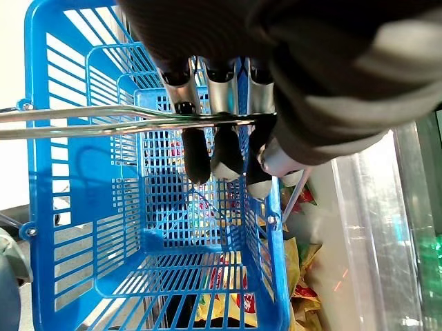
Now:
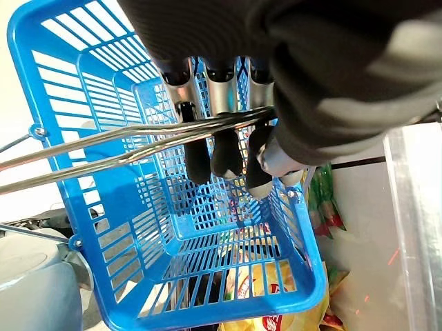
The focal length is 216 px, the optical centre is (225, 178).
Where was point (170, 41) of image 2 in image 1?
on the gripper
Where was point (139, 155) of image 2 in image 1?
moved
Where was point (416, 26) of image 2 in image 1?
on the gripper
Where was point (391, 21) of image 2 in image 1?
on the gripper
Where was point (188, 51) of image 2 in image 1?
on the gripper
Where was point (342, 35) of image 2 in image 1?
on the gripper
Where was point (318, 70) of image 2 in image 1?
on the gripper
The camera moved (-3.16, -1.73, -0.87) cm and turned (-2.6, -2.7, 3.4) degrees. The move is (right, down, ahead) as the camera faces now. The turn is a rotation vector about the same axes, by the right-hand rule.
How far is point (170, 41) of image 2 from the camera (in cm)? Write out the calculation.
Match in image 1: it moves with the camera, so can't triangulate
Depth by eye: about 7.1 cm
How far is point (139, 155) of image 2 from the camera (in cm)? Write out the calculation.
Match in image 1: it moved, so can't triangulate
Depth by eye: about 12.5 cm
